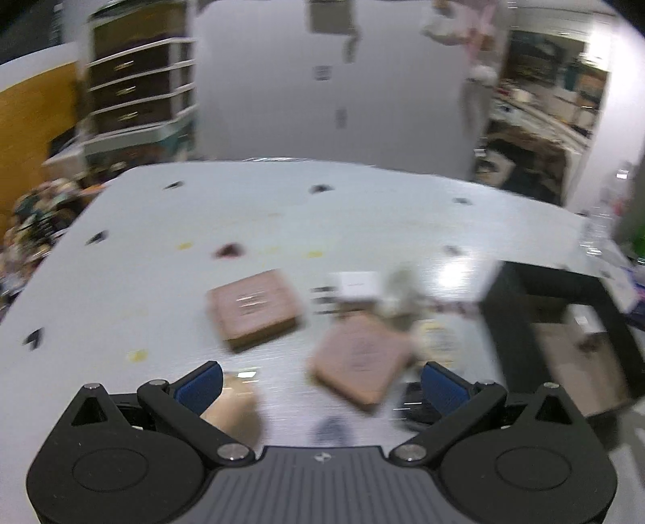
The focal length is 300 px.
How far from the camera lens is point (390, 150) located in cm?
103.8

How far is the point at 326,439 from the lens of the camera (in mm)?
201

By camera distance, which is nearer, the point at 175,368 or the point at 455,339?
the point at 175,368

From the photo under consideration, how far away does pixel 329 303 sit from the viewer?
0.960ft

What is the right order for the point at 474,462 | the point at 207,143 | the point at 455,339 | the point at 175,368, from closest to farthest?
the point at 474,462, the point at 175,368, the point at 455,339, the point at 207,143

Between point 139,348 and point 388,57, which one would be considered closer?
point 139,348

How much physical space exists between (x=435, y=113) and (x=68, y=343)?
1.22 m

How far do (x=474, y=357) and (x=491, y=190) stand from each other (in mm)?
444

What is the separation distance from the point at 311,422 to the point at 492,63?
1255 millimetres

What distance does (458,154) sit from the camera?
1.03 meters

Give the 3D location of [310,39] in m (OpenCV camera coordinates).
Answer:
(-0.038, -0.851, 0.737)

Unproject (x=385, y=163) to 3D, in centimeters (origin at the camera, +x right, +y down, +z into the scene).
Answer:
(25.1, -51.2, 107.7)

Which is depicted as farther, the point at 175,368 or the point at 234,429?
the point at 175,368

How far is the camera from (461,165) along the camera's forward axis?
107.1cm

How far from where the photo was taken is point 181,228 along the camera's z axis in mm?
358

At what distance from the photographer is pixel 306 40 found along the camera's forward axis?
0.74 meters

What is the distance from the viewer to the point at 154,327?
0.830ft

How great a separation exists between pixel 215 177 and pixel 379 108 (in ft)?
2.51

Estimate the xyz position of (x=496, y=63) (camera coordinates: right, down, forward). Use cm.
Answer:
(65.3, -86.1, 72.7)

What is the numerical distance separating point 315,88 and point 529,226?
0.83m

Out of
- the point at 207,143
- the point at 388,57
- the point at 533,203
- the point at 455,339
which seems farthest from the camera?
the point at 207,143

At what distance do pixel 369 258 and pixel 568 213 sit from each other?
62.7 centimetres

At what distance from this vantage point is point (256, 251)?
0.34 m
